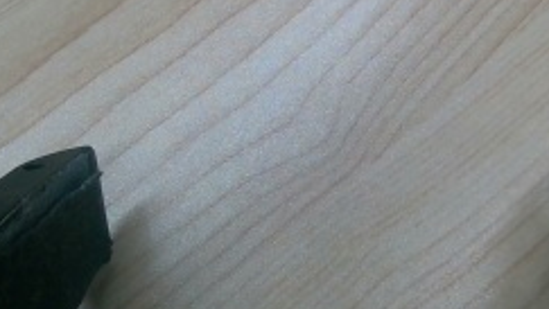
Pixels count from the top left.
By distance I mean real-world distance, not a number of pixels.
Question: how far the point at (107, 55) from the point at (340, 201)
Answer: About 6.5 cm

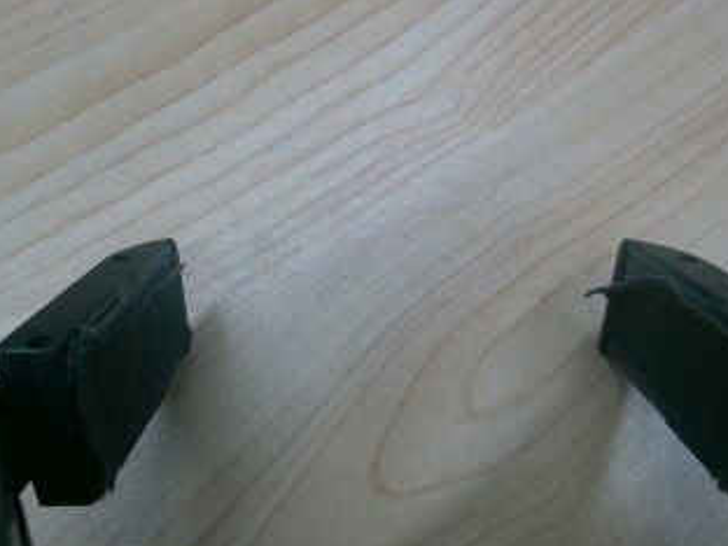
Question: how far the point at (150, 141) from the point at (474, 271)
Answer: About 8.3 cm

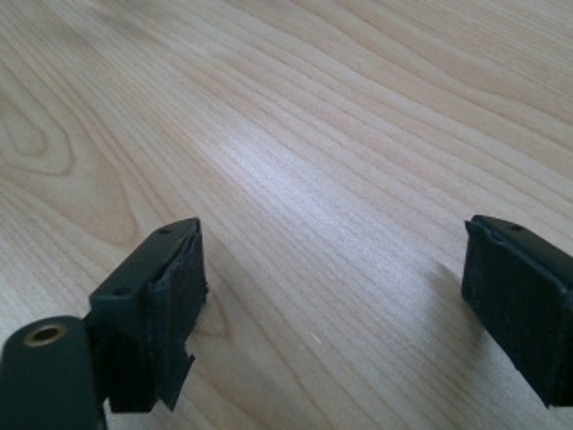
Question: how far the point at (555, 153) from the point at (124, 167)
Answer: About 14.3 cm

